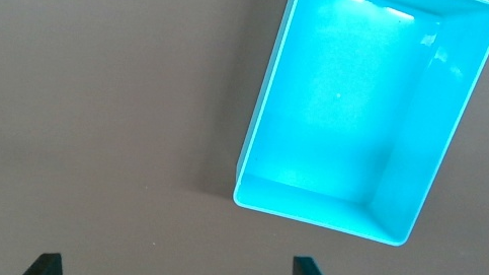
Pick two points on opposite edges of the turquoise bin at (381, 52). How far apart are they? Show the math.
Real span ≈ 23.6 cm
Edge pixels: (266, 72), (454, 131)
Apparent span = √((454 - 266)² + (131 - 72)²) = 197 px
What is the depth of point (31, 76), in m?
0.57
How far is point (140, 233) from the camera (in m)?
0.62
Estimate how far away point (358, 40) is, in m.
0.55
